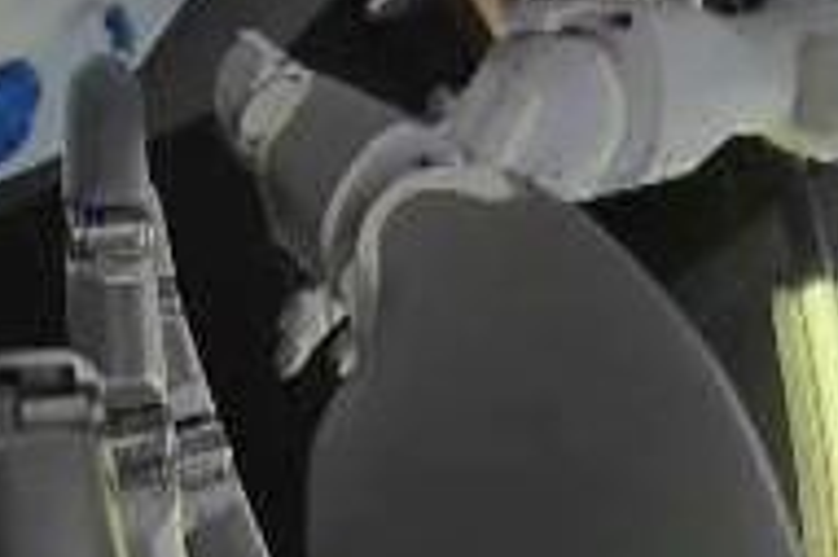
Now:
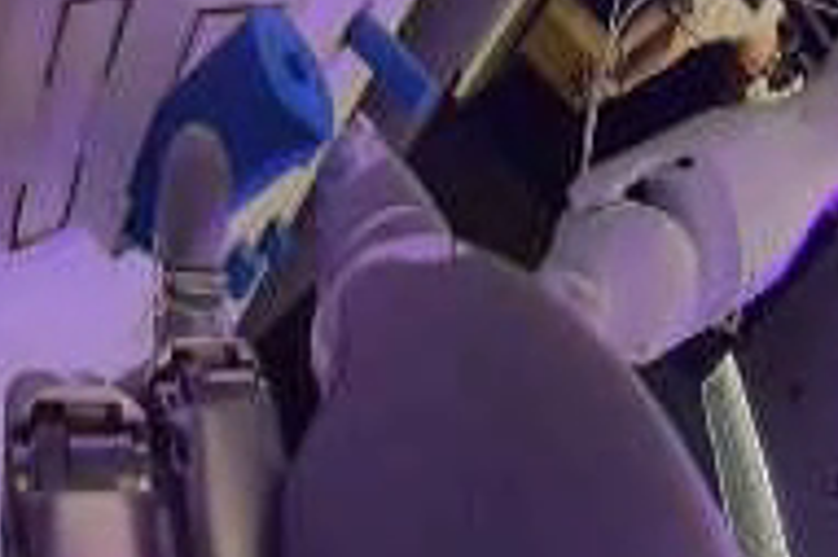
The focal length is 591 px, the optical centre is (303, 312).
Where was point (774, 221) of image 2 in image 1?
[695, 116]
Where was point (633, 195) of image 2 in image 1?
[573, 32]
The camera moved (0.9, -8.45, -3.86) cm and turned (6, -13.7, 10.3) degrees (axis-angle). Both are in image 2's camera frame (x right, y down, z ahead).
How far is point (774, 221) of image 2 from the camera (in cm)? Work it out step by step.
In image 1: (695, 116)
Lens distortion: too large to triangulate
Estimated depth ≈ 33.1 cm
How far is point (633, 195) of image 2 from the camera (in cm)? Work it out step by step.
In image 1: (573, 32)
Lens distortion: too large to triangulate
Estimated depth ≈ 35.1 cm
